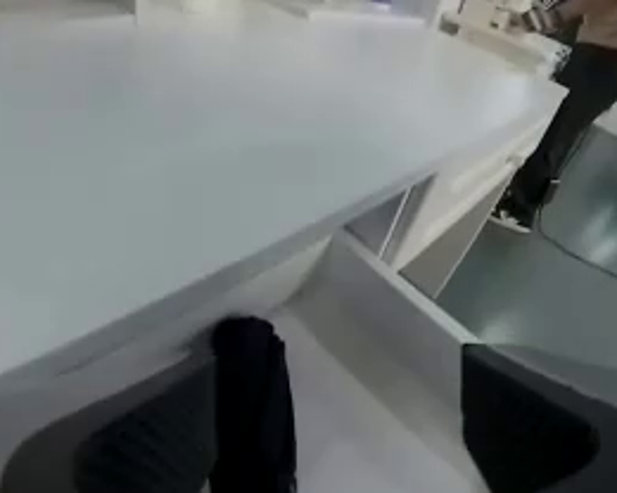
**Find which of the surface at (454, 399) and the umbrella lies farther from the camera.**
The surface at (454, 399)

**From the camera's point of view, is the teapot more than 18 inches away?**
Not found

**Can you tell me whether the surface at (20, 124) or the surface at (573, 103) is closer to the camera?**
The surface at (20, 124)

